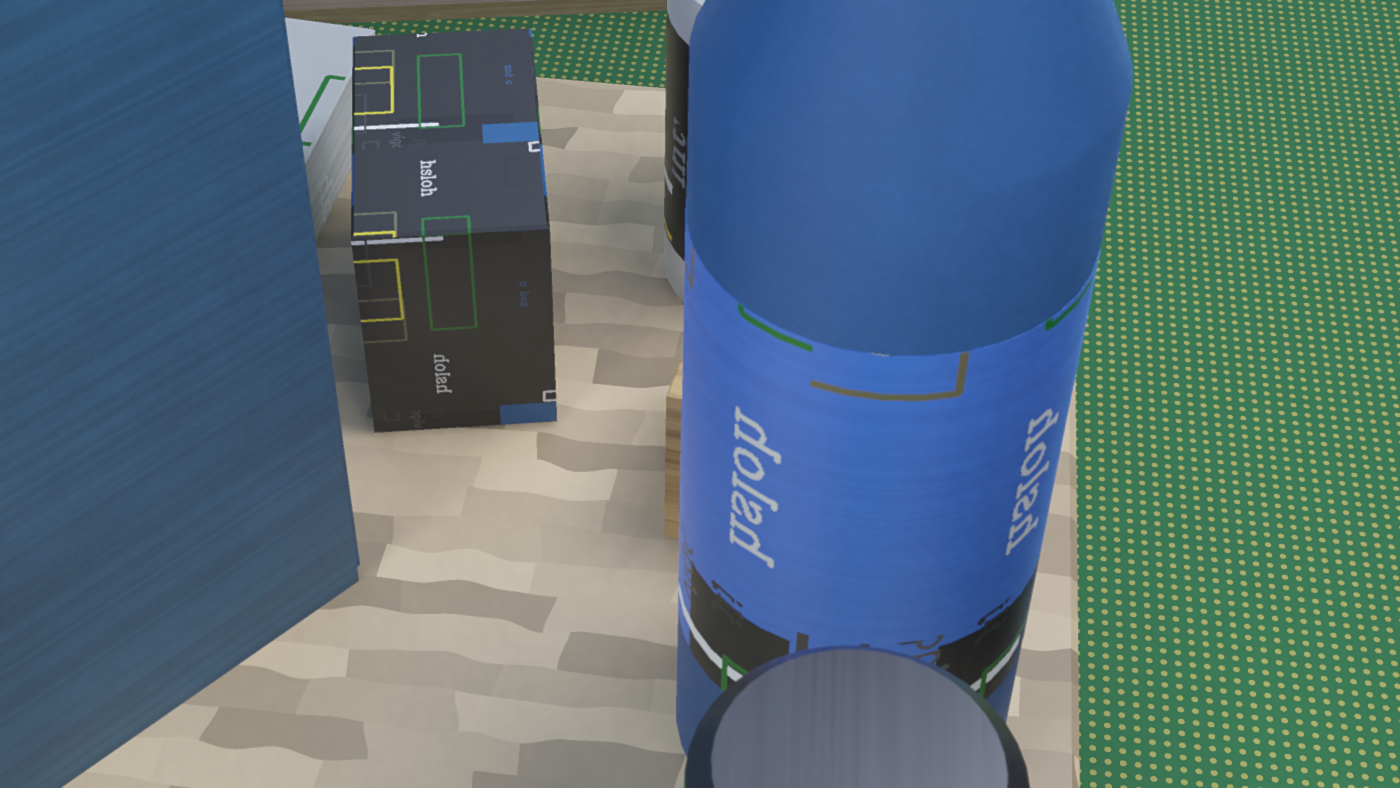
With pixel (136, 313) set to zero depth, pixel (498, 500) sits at 12.3cm.
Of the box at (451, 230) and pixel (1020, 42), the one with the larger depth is the box at (451, 230).
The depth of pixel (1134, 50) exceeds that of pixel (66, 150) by 140.3cm.
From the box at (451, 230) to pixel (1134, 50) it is 136.4cm.
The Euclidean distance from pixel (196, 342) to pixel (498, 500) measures 12.4cm.
